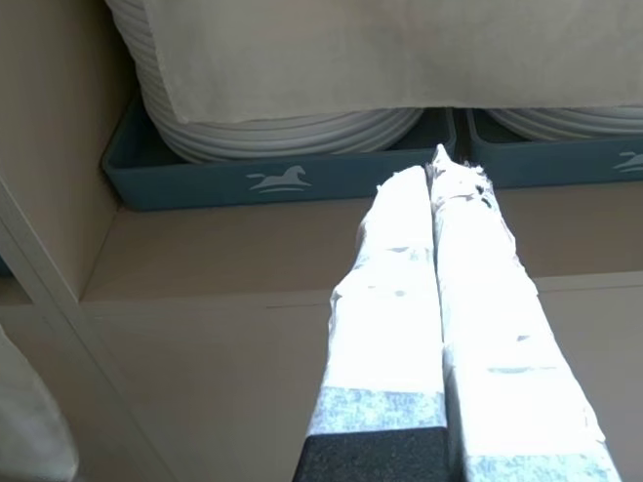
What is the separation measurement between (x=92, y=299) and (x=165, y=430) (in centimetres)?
15.4

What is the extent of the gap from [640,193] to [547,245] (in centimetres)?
8.4

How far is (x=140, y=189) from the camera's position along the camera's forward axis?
0.460m

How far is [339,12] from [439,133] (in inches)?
4.53

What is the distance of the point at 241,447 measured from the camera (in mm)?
538

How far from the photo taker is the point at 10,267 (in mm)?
396

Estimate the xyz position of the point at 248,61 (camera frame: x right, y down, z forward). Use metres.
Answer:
(-0.043, -0.108, 0.382)

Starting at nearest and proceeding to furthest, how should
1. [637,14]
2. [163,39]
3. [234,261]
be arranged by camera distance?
[637,14] → [163,39] → [234,261]

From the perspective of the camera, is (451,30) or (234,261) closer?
(451,30)

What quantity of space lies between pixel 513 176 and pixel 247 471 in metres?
0.348

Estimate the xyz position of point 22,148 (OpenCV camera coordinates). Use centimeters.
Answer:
(-16.8, -5.3, 37.3)

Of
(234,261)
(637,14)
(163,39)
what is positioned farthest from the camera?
(234,261)

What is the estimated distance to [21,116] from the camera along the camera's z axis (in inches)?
14.72

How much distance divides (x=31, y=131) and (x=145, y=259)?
0.355 ft

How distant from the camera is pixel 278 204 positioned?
0.458 m

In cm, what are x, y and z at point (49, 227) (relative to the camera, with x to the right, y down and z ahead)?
(-16.2, -0.8, 39.4)

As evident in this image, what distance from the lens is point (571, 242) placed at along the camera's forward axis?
1.303 feet

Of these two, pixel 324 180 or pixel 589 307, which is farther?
pixel 324 180

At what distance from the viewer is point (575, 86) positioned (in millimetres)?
375

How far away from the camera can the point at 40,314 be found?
427 mm

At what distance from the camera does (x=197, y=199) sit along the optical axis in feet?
1.513

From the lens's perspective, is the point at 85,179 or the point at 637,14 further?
the point at 85,179

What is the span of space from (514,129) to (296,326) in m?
0.197
